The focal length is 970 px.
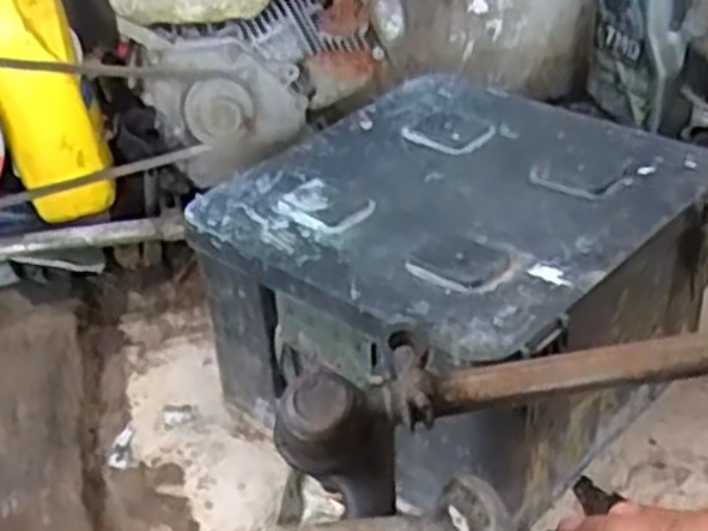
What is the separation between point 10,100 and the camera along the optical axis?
3.286 ft

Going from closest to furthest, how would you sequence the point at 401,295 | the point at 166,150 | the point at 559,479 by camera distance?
the point at 401,295
the point at 559,479
the point at 166,150

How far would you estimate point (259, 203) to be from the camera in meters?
0.88

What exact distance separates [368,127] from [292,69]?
160 mm

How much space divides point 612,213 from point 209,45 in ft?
1.60

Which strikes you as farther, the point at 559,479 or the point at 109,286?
the point at 109,286

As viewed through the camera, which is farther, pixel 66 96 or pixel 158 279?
pixel 158 279

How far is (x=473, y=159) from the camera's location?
3.036ft

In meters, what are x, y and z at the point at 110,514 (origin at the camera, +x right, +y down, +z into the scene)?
(-0.222, 0.228, 0.870)

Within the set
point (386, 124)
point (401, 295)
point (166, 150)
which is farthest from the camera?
point (166, 150)

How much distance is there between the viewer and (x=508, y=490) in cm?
78.4

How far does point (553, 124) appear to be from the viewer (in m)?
0.96

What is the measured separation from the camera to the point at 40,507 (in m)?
0.84

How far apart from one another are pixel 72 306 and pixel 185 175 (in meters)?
0.20

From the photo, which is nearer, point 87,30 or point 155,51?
point 155,51

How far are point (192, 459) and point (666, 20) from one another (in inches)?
32.57

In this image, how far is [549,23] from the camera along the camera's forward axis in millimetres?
1419

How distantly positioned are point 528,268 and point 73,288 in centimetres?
57.6

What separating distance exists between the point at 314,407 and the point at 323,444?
20 mm

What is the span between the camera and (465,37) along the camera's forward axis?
4.557ft

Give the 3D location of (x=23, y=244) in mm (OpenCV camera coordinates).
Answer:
(-359, -23, 1042)

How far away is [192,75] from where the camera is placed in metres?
1.05

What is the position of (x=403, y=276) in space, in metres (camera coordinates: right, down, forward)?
(0.040, 0.009, 0.782)
